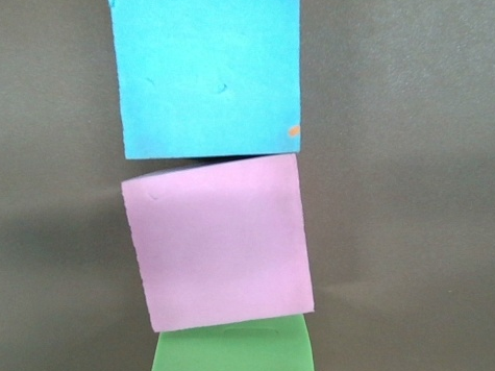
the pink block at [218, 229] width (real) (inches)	2.3
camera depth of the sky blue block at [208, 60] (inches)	5.0
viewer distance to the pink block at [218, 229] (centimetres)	13.8
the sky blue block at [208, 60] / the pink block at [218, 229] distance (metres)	0.054
